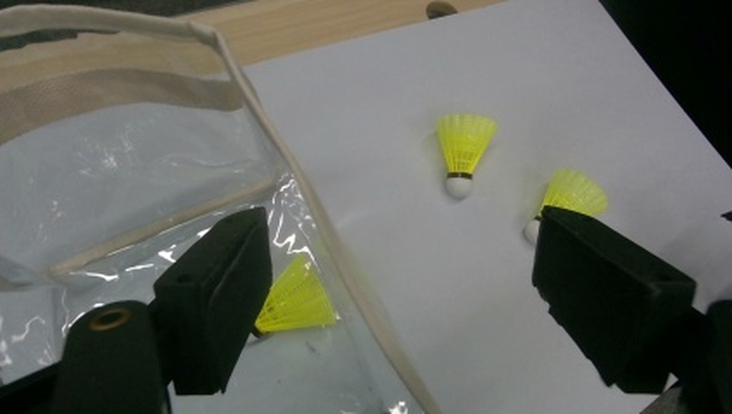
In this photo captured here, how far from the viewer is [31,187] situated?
9.01 inches

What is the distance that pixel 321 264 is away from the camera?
35.1 cm

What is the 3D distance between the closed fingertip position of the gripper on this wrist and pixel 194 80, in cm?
15.7

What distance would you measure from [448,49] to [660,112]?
31.4 cm

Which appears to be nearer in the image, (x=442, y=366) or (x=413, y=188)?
(x=442, y=366)

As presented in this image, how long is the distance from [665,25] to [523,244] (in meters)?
0.52

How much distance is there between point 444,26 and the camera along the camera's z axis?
1.578 ft

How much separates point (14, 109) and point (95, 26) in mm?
67

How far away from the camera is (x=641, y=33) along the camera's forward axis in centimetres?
59.5

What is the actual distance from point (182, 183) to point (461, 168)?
268 millimetres

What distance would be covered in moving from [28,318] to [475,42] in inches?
21.25

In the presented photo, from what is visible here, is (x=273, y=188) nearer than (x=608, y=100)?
Yes

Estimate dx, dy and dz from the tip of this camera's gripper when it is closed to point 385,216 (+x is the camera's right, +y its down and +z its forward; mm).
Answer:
(10, 2, 267)

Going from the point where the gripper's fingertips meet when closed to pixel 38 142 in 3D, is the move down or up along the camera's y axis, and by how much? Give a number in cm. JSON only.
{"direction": "up", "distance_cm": 4.5}

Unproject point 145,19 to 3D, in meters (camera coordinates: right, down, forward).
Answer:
(-0.103, -0.088, 0.174)

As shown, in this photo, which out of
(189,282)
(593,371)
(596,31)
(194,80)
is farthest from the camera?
(596,31)

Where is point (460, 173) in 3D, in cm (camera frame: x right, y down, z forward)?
(9.6, -3.5, 38.6)

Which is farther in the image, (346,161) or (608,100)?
(608,100)

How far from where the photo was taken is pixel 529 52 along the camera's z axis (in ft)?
1.64

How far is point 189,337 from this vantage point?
0.07 m

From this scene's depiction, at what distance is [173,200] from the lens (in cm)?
33.3

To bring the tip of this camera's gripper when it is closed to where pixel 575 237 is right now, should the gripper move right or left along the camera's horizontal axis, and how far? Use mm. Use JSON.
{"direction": "right", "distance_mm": 36}

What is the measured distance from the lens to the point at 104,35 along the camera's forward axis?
0.18 m

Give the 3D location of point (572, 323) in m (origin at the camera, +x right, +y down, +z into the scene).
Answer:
(0.046, 0.026, 0.084)

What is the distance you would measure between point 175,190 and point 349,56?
0.795 ft

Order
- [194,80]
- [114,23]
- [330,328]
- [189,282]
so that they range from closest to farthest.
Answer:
1. [189,282]
2. [114,23]
3. [194,80]
4. [330,328]

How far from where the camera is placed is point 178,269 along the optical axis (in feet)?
0.22
